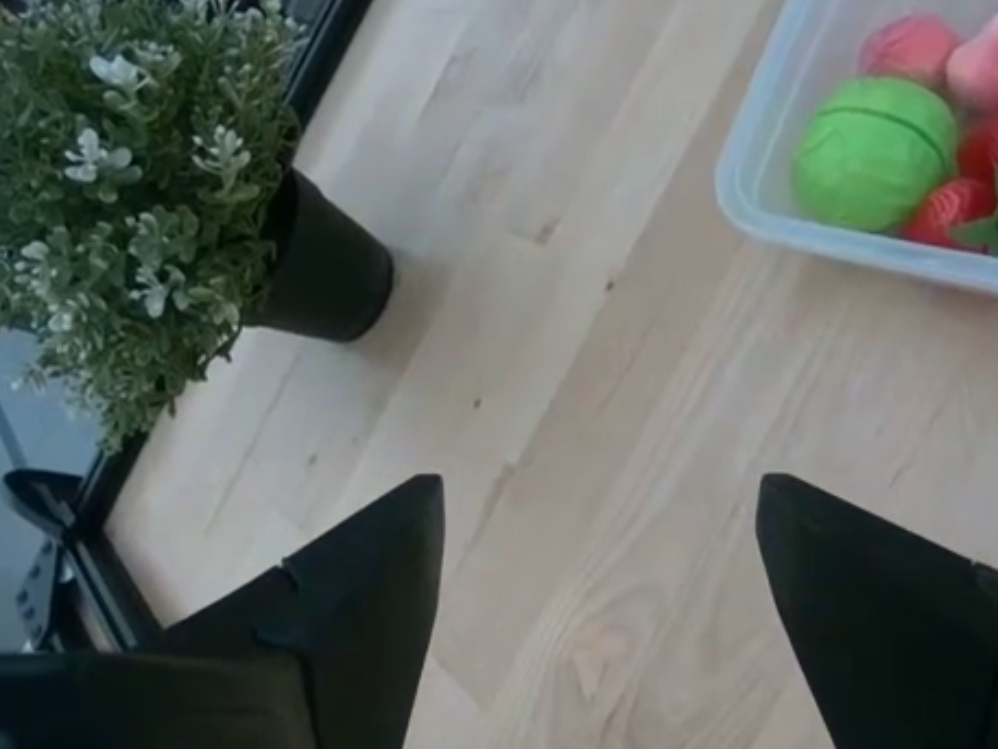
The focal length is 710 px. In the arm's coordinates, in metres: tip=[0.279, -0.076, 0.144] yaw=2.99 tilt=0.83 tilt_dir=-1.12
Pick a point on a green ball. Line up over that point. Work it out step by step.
Green ball: pixel (870, 151)
Spot straight below the gripper: (823, 567)
Gap right in the image ≈ 0.037 m
Gap up in the image ≈ 0.125 m
Image right, in the arm's axes = (cos(yaw), sin(yaw)) = (cos(2.99), sin(2.99)) = (-0.989, 0.151)
Image up, in the arm's axes = (-sin(yaw), cos(yaw)) = (-0.151, -0.989)
Move = gap right · image right + gap up · image up = 0.037 · (-0.989, 0.151) + 0.125 · (-0.151, -0.989) = (-0.055, -0.118) m
Goal = tip + move = (0.279, -0.076) + (-0.055, -0.118) = (0.224, -0.194) m
Distance to move = √((-0.055)² + (-0.118)²) = 0.130 m
Lined up before moving (within 0.02 m)? 0.130 ≥ 0.02, so no
